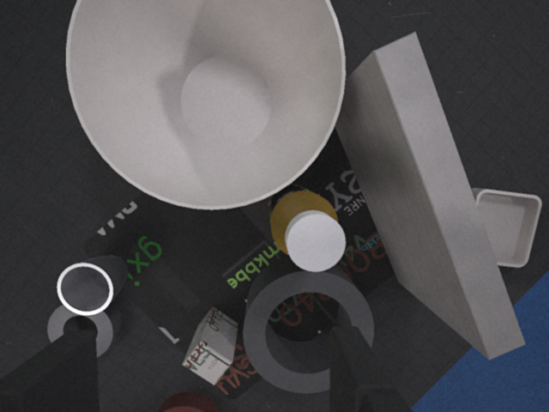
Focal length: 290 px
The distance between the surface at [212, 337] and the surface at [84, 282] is 130 millimetres.
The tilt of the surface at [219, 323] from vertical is 0 deg.
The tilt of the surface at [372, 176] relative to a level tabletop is 90 deg.
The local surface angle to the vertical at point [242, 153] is 35 deg.
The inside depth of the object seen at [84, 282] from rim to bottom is 41 millimetres.
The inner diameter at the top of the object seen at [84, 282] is 40 millimetres.
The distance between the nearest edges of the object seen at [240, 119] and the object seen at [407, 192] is 6 millimetres.
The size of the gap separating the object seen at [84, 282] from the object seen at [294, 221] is 142 millimetres.
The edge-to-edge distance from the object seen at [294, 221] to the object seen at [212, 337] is 107 millimetres.
